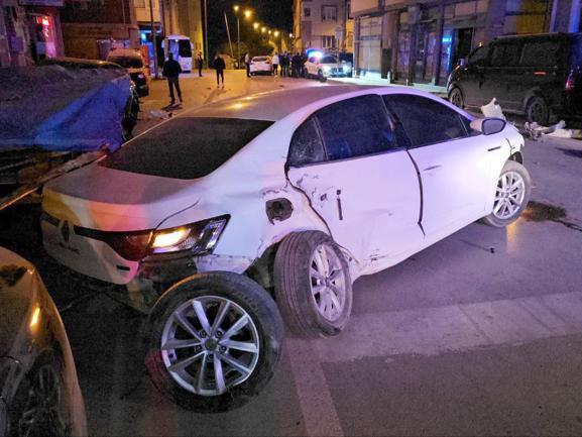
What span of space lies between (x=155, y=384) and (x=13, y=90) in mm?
5027

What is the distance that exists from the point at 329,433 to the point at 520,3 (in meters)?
21.1

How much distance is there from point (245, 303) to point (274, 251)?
0.53 metres

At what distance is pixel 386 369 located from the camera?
3.24 m

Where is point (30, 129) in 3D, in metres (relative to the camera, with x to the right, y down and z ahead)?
(-2.60, -0.89, 5.38)

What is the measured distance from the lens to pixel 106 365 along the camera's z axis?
338cm

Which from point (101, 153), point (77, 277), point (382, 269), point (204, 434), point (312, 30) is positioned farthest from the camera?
point (312, 30)

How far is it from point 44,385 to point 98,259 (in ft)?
4.07

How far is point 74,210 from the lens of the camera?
127 inches

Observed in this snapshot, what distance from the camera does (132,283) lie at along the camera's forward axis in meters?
3.10

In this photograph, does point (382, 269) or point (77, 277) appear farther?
point (382, 269)

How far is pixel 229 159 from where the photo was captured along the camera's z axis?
3.35m

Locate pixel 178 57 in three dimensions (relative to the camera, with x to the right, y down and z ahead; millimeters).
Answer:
(-8714, -12473, 41265)

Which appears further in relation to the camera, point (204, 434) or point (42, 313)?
point (204, 434)

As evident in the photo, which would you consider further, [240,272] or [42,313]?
[240,272]

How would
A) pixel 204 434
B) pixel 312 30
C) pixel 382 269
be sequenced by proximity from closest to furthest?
1. pixel 204 434
2. pixel 382 269
3. pixel 312 30

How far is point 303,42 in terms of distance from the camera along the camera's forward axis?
63.2 m

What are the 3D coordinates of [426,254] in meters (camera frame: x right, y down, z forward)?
(1.30, 0.35, 5.04)

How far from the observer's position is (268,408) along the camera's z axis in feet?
9.67

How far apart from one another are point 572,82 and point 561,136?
48.5 inches

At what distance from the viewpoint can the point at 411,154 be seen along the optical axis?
13.6 ft

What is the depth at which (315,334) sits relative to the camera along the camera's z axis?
3263mm

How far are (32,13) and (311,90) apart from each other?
27.0 metres
